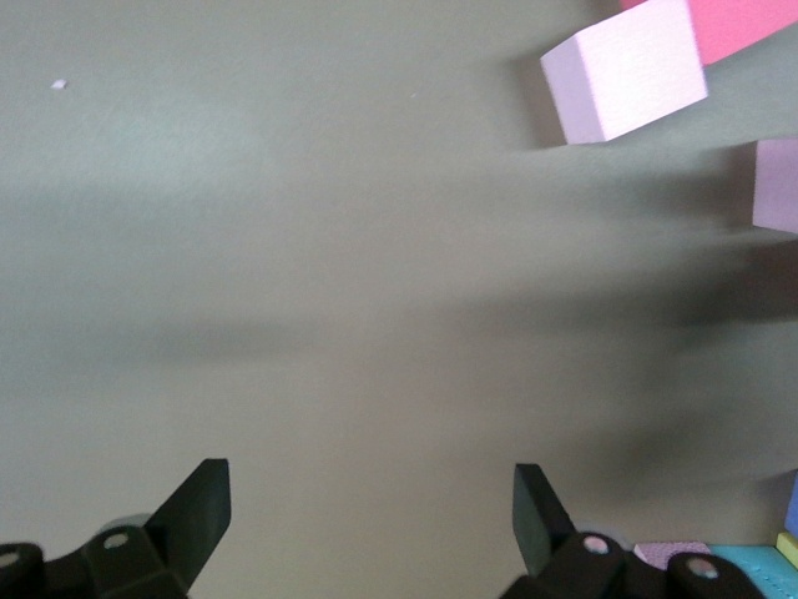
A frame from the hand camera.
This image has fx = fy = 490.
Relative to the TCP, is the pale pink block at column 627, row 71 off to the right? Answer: yes
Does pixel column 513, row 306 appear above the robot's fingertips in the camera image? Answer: Yes.
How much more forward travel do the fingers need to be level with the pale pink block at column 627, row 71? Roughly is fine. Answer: 5 inches in the pointing direction.
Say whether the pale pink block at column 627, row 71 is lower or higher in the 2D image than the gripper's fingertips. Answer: The pale pink block at column 627, row 71 is higher in the 2D image.
